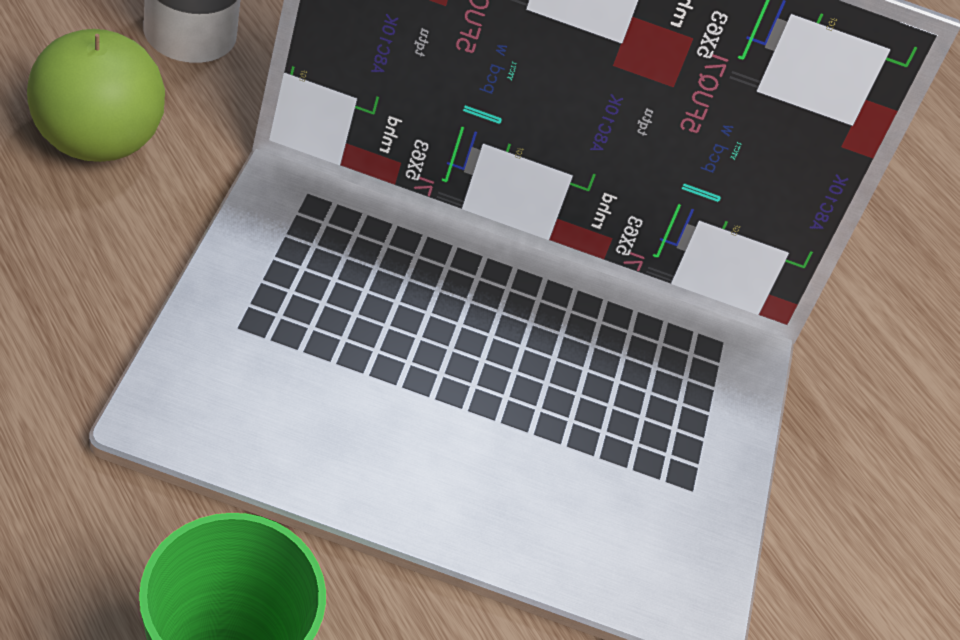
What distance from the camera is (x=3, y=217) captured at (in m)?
0.782

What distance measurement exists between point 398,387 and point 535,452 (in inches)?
3.23

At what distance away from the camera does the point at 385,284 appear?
0.795m

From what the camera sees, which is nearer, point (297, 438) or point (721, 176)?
point (297, 438)

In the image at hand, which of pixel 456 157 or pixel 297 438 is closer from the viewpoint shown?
pixel 297 438

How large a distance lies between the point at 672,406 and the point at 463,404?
0.122 metres

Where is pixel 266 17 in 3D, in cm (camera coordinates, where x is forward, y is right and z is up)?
(93.4, -14.4, 20.4)

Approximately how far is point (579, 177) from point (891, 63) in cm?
18.4

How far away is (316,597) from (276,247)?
27.5 centimetres

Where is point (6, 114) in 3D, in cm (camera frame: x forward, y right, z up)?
(83.0, -28.4, 12.3)

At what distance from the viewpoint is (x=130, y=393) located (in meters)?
0.714

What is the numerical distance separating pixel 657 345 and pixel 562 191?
106 mm

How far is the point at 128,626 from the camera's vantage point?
0.649 m

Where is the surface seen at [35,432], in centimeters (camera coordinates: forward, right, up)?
(70.2, -22.5, -5.7)

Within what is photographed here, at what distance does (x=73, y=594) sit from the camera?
653mm

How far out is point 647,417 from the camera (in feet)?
2.549

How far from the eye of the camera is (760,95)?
75.8cm

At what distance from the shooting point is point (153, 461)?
2.272ft

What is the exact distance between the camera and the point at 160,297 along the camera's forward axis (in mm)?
771

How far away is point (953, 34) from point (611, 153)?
19.3cm

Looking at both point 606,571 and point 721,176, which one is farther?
point 721,176
